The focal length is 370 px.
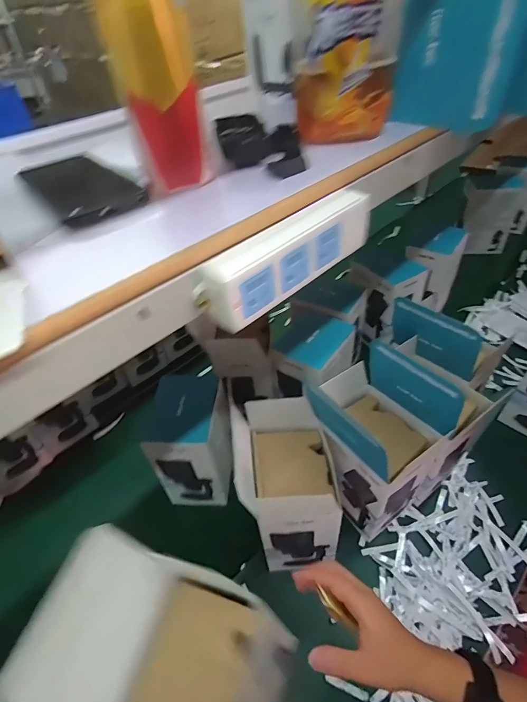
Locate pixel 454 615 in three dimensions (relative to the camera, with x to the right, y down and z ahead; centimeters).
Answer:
(29.6, 41.0, 56.7)

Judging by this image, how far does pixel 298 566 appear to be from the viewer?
61.8 centimetres

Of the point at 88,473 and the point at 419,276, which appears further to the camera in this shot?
the point at 88,473

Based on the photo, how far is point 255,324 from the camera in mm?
811

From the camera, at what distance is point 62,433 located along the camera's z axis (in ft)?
2.800

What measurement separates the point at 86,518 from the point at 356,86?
48.19 inches

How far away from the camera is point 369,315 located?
3.194ft

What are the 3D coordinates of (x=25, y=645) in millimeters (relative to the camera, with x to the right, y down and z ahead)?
(-214, 265, 328)

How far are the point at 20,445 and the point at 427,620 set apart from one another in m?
0.831

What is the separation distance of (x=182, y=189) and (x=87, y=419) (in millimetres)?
739

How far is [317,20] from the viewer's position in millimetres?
314

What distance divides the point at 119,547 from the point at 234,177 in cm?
40.4

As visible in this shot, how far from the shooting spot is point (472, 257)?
1244 mm

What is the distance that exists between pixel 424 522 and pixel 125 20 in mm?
798

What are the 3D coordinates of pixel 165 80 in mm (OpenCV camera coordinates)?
(-74, -203, 275)

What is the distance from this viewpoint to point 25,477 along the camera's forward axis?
820mm

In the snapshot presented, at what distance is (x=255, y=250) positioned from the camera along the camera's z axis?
0.269 meters

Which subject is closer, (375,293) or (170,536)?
(375,293)

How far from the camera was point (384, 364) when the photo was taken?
21.58 inches

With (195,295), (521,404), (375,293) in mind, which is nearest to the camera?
(195,295)

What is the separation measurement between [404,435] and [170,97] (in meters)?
0.548

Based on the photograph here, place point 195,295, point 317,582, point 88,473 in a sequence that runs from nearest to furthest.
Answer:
point 195,295, point 317,582, point 88,473

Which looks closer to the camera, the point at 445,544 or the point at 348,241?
the point at 348,241
